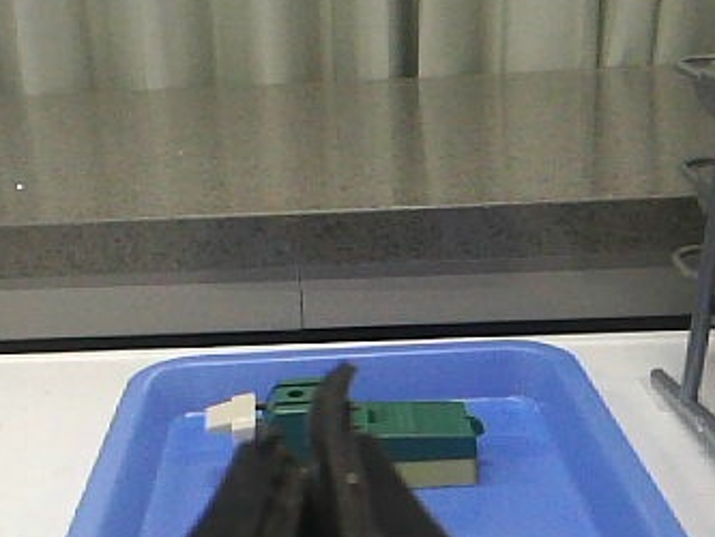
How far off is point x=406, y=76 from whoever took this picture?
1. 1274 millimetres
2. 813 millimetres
1
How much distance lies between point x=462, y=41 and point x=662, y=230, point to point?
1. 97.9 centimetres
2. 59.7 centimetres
2
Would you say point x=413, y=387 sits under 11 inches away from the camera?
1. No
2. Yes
1
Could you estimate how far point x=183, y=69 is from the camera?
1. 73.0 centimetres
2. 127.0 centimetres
2
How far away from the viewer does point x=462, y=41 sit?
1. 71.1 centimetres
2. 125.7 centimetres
2
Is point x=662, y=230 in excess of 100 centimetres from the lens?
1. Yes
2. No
2
